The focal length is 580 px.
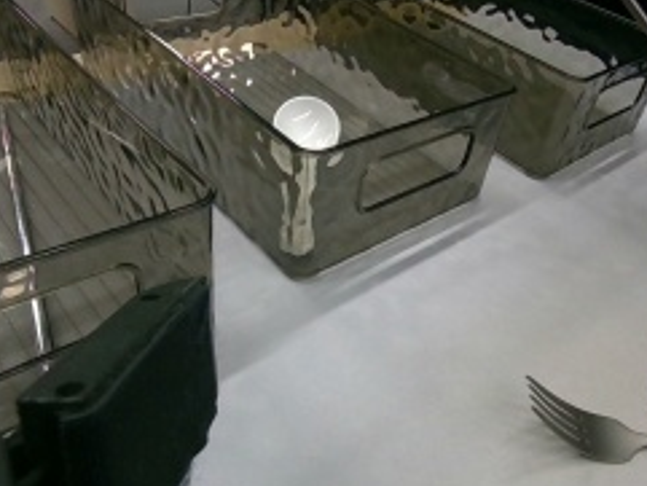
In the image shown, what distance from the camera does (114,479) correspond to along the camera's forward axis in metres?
0.068

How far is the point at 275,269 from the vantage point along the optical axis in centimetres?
30.5

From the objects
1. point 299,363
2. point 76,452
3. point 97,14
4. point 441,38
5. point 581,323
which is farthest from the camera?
point 441,38

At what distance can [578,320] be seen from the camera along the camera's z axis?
29.5cm

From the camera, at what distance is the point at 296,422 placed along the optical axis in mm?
237

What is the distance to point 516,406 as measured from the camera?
25.1cm

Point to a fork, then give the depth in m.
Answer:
(594, 430), 0.241 m

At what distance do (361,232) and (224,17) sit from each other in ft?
0.864

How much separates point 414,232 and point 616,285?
0.121 meters

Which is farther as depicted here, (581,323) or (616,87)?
(616,87)

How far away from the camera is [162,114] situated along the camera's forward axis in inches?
13.84

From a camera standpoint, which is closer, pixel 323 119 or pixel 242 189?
pixel 242 189

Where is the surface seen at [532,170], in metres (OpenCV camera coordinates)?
(0.147, -0.051, 0.397)

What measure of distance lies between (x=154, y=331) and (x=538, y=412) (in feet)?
0.677

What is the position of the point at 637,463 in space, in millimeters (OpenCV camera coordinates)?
(135, 95, 232)

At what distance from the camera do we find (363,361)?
26.4 centimetres

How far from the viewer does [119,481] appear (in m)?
0.068

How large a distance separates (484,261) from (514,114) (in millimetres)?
127
